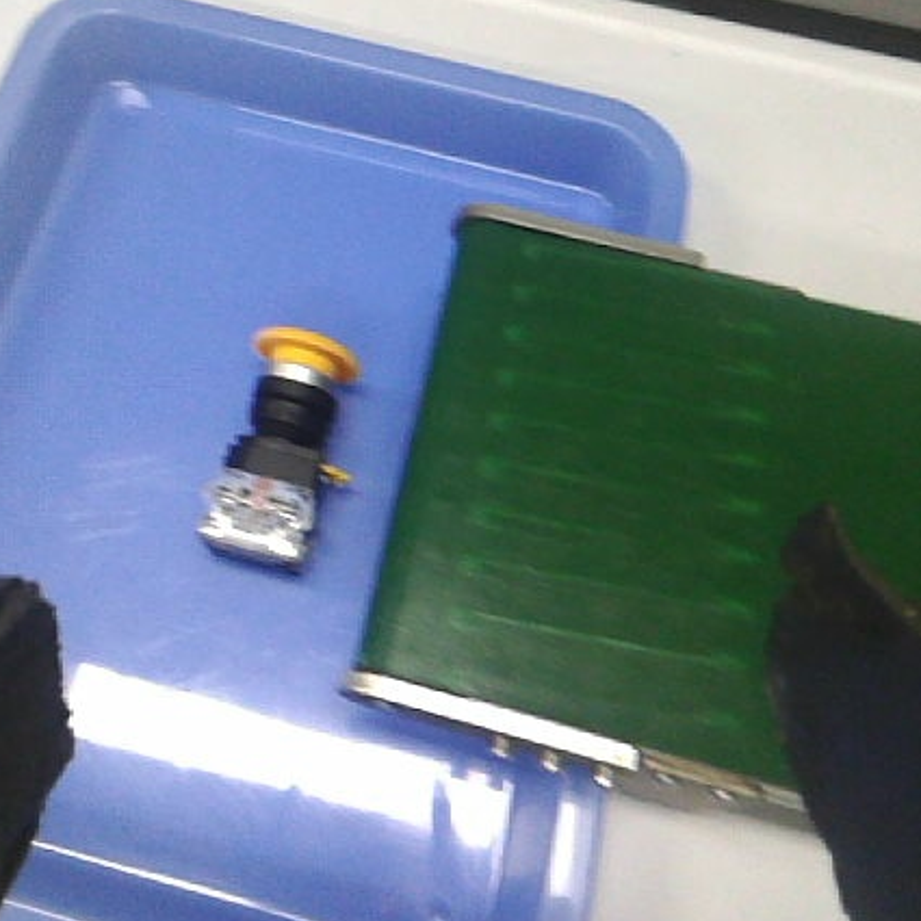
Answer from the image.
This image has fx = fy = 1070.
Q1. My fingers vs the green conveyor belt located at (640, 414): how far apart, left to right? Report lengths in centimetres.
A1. With respect to the gripper tips, the lateral displacement of the green conveyor belt located at (640, 414) is 6.8cm to the right.

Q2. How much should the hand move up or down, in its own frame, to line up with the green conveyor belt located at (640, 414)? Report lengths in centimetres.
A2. The up/down move of the end effector in its own frame that lines it up with the green conveyor belt located at (640, 414) is 4.2cm down.

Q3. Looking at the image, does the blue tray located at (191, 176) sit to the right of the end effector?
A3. Nope

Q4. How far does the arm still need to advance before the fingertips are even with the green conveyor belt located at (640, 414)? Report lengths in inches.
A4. Only counting the approach direction, the green conveyor belt located at (640, 414) is forward of the fingertip plane by 7.5in.

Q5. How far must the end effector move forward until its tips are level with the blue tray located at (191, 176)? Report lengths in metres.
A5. Ignoring sideways offset, the blue tray located at (191, 176) is ahead of the fingertips along the gripper's axis by 0.319m.

